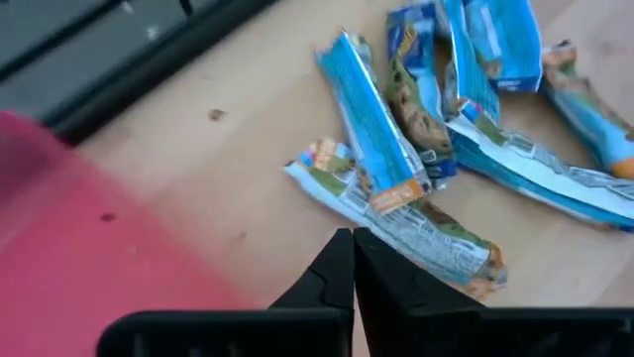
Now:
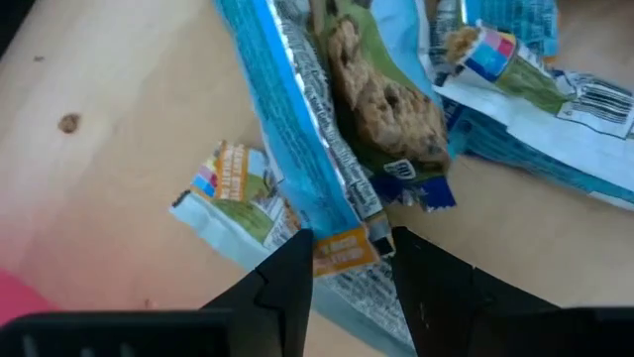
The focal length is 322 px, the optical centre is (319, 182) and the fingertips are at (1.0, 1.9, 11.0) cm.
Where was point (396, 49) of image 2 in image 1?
[427, 102]
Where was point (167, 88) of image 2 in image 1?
[286, 105]
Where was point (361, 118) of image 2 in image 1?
[409, 129]
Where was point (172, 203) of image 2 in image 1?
[284, 165]
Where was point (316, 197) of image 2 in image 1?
[385, 165]
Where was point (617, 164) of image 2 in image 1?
[529, 169]
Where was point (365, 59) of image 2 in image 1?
[414, 102]
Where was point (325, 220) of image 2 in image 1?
[389, 179]
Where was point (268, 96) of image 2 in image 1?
[363, 114]
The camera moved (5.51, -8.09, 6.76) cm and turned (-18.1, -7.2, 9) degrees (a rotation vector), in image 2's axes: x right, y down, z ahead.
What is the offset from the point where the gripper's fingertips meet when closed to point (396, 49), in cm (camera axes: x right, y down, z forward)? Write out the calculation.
In image 1: (427, 102)
Lens distortion: small
Without the rotation = (427, 102) rotated by (18.1, 7.2, -9) degrees = (470, -52)
Shift in y = -52 - 49 = -101 px
Pixels from centre = -52 - 182 = -234 px
Depth = (focal length * move down - pixels from centre * move ahead) / shift = (322 * (-8.09) - (-234) * 6.76) / (-101) = (-2604.98 - (-1581.84)) / (-101) = -1023.14 / (-101) = 10.1 cm
Right of the camera = (x - centre x) * depth / focal length = (396 - 319) * 10.1 / 322 = 2.4 cm
Down from the camera = (y - centre y) * depth / focal length = (49 - 182) * 10.1 / 322 = -4.2 cm
Offset = (right, down, depth) - fingertips = (2.4, -4.2, 10.1) - (1.0, 1.9, 11.0) = (1.4, -6.1, -0.9) cm
Would the fingertips close on that exact spot? no
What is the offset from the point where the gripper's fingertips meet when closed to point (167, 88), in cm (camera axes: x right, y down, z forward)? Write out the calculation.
In image 1: (286, 105)
Lens distortion: small
Without the rotation = (286, 105) rotated by (18.1, 7.2, -9) degrees = (303, -10)
Shift in x = 303 - 167 = 136 px
Pixels from centre = 303 - 319 = -16 px
Depth = (focal length * move right - pixels from centre * move ahead) / shift = (322 * 5.51 - (-16) * 6.76) / 136 = (1774.22 - (-108.16)) / 136 = 1882.38 / 136 = 13.8 cm
Right of the camera = (x - centre x) * depth / focal length = (167 - 319) * 13.8 / 322 = -6.5 cm
Down from the camera = (y - centre y) * depth / focal length = (88 - 182) * 13.8 / 322 = -4.0 cm
Offset = (right, down, depth) - fingertips = (-6.5, -4.0, 13.8) - (1.0, 1.9, 11.0) = (-7.5, -5.9, 2.8) cm
Would the fingertips close on that exact spot? no
